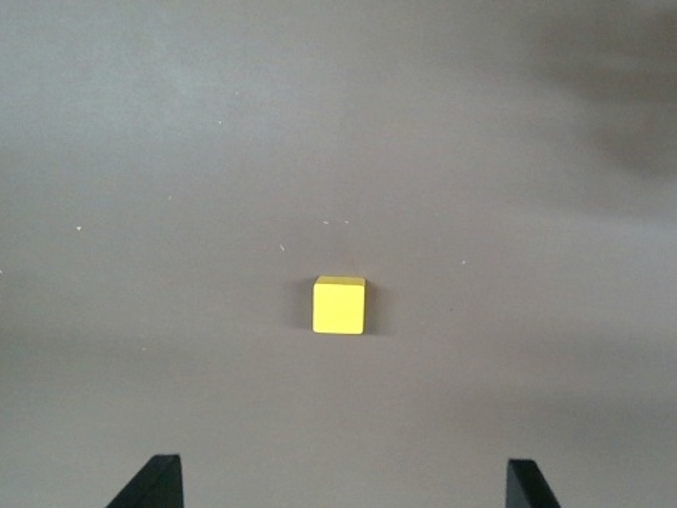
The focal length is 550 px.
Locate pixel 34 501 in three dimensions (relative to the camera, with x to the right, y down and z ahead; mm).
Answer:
(-355, 292, 668)

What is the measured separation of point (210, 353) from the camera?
2.037 ft

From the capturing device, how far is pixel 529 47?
1.781 feet

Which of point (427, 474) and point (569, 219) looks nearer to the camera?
point (569, 219)

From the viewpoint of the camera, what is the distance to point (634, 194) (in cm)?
54.9

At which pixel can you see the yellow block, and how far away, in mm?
[339, 304], 547 mm

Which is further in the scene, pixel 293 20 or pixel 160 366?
pixel 160 366

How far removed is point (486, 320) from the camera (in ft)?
1.912

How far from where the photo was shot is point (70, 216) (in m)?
0.617

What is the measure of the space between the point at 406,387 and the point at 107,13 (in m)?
0.497

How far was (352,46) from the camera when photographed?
22.12 inches

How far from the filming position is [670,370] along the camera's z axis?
1.861 ft

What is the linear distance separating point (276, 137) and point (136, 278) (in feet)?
0.712

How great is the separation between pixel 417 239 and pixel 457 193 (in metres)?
0.063

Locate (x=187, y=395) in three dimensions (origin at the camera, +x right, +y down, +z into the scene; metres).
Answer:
(-0.168, 0.160, 0.631)

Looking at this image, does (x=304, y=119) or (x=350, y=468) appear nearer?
(x=304, y=119)

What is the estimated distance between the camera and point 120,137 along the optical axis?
60.0 centimetres

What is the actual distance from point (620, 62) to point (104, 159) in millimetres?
539
